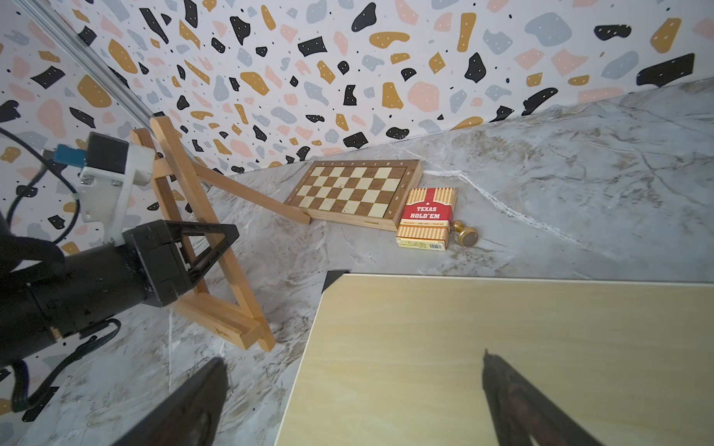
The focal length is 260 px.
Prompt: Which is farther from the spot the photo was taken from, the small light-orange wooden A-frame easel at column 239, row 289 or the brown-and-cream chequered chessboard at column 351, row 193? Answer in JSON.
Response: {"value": "brown-and-cream chequered chessboard"}

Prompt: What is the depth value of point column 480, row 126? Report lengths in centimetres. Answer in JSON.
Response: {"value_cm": 46}

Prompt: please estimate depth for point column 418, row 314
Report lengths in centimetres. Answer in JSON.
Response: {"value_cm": 30}

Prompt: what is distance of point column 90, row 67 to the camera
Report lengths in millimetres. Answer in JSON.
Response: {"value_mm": 593}

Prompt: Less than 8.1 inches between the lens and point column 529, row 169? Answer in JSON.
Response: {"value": false}

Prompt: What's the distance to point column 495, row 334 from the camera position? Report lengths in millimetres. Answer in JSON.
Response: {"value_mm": 260}

